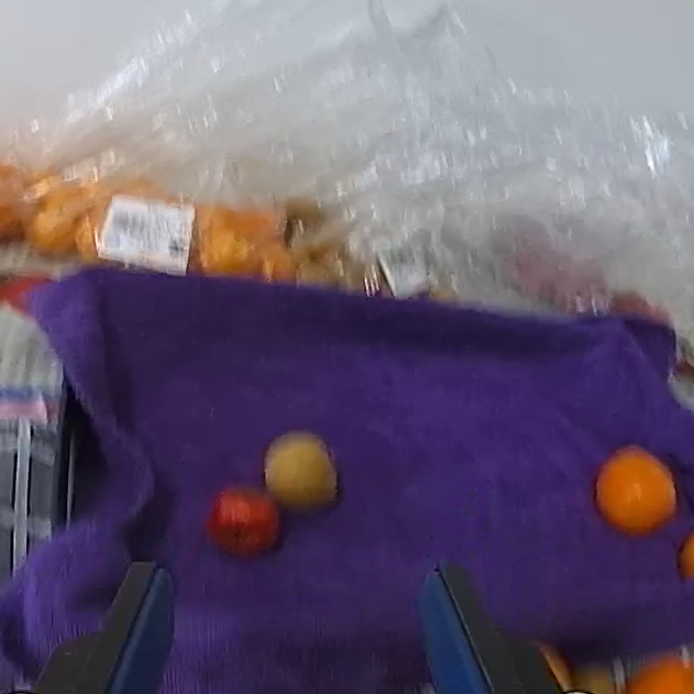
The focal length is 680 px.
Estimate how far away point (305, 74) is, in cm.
38.7
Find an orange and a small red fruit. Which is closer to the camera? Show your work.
Orange: pixel (636, 486), depth: about 28.2 cm
Small red fruit: pixel (244, 516), depth: about 22.3 cm
Compare the depths: 22.3 < 28.2
Closer: small red fruit
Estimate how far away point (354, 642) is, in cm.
18.2
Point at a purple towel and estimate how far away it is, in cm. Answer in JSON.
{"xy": [471, 431], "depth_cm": 32.6}
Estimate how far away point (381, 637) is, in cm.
18.4
